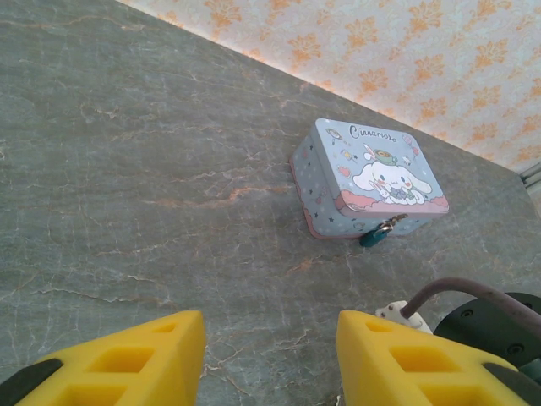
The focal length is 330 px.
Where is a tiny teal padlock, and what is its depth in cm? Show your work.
Pixel: (374, 236)
Opposite edges: (361, 244), (391, 226)
Apparent size = √((391 - 361)² + (244 - 226)²) = 35 px
Real size ≈ 4.5 cm
Distance = focal length · real size / apparent size = 330 · 4.5 / 35 = 42.4 cm
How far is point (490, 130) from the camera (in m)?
0.687
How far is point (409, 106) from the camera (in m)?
0.642
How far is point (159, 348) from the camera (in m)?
0.069
